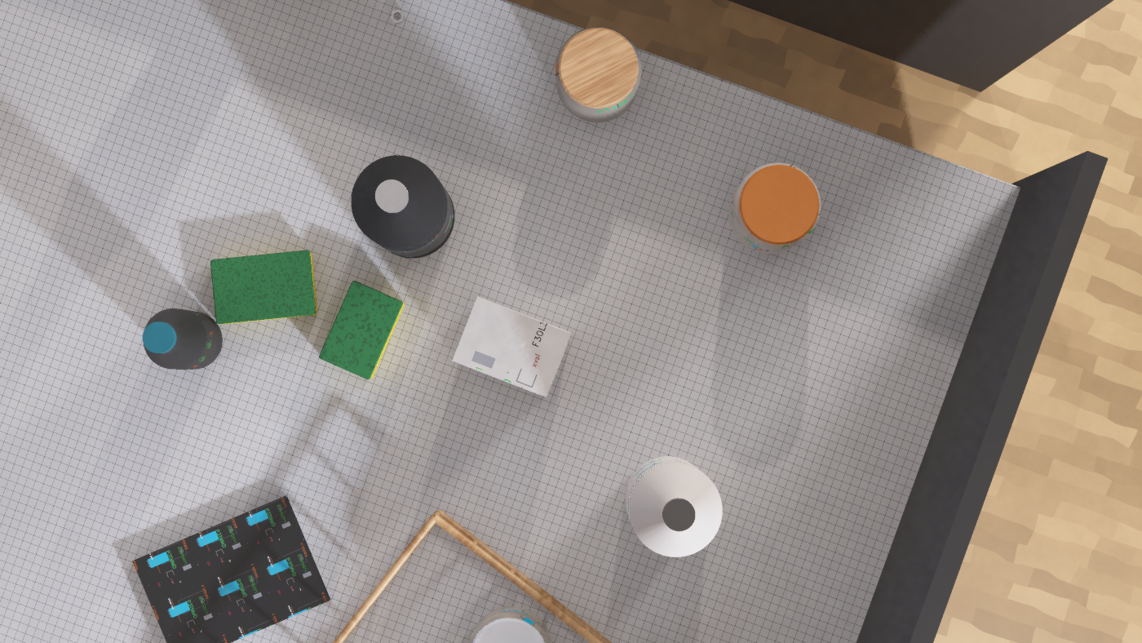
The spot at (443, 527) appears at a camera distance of 2.6 metres.
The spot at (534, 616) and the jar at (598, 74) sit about 0.6 metres from each other.
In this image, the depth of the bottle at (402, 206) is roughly 2.4 metres.
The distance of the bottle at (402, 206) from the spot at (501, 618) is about 0.5 metres.
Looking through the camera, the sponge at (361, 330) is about 2.7 metres away.
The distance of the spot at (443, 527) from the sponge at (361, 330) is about 0.2 metres.
